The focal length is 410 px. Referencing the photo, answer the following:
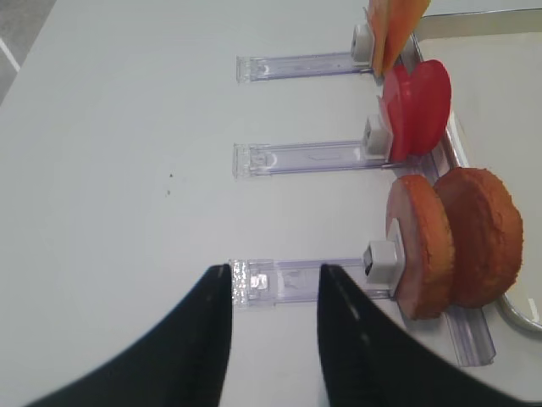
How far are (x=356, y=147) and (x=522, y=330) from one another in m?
0.200

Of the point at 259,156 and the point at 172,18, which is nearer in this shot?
the point at 259,156

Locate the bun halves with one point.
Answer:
[453,242]

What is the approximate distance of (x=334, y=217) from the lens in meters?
0.361

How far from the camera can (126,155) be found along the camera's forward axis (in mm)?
422

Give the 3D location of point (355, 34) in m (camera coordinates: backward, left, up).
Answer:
(-0.452, -0.090, 0.163)

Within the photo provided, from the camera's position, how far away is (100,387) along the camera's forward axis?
62 mm

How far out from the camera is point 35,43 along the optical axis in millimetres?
560

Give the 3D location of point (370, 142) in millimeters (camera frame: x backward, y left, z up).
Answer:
(-376, -89, 39)

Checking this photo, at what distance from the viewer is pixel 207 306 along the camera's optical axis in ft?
0.297

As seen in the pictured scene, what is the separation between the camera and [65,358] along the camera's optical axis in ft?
1.011

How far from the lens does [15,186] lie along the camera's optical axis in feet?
1.350

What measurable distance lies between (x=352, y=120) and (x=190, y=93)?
18.4 cm

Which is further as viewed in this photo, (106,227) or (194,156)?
(194,156)

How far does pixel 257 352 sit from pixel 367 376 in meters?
0.251

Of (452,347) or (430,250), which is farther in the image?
(452,347)

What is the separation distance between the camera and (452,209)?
0.931 ft

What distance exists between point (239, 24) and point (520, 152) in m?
0.362
